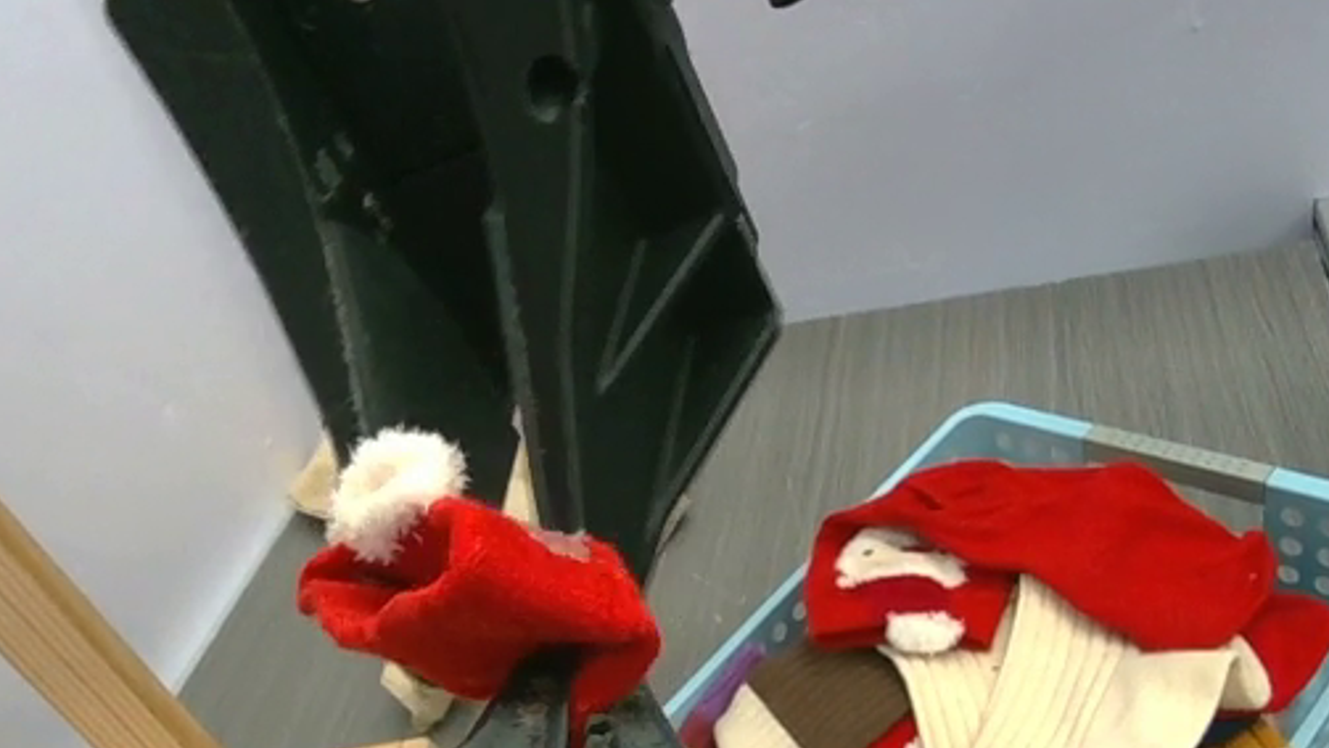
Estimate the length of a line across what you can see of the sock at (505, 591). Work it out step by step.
Actual size ≈ 4.1 cm
Edge pixels: (331, 516), (654, 655)
Size in pixels = √((654 − 331)² + (655 − 516)²) = 352 px
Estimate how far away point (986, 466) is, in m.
0.483
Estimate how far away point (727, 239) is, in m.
0.194
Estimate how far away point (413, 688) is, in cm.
62.6
